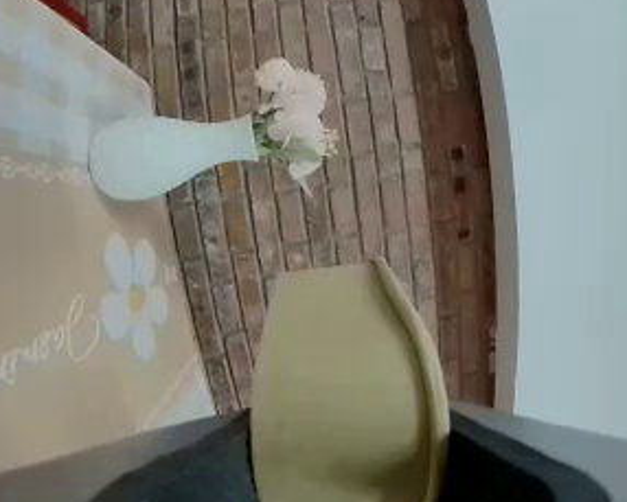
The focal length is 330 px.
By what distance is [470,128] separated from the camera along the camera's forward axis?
735 mm

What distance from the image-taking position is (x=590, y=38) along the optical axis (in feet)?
1.862

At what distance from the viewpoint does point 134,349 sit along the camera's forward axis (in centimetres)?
41.3

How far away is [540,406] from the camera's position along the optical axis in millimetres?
708

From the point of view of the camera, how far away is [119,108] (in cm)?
44.0

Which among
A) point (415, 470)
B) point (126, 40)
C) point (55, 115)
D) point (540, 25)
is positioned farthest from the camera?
point (126, 40)

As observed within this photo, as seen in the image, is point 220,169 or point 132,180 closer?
point 132,180

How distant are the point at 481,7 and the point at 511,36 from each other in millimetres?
96

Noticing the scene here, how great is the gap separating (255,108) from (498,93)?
0.536 meters

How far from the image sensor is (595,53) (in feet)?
1.882

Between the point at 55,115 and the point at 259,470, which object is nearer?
the point at 259,470

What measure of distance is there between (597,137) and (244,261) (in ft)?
2.925

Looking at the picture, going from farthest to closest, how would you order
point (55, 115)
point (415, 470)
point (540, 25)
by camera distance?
point (540, 25), point (55, 115), point (415, 470)

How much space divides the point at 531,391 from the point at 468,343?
0.680 ft

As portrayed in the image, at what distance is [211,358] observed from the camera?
2.586ft

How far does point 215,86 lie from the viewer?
0.696 meters

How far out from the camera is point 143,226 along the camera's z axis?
494 mm

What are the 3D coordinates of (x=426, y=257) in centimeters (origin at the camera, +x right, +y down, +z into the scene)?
(27.5, 1.6, 77.9)

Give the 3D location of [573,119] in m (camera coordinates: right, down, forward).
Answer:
(0.587, -0.301, 0.598)

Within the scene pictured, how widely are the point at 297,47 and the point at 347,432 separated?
80.1 centimetres

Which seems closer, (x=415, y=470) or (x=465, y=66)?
(x=415, y=470)

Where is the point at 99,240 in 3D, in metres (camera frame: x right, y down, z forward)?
(-0.264, -0.013, 0.374)

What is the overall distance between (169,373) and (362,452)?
501 mm
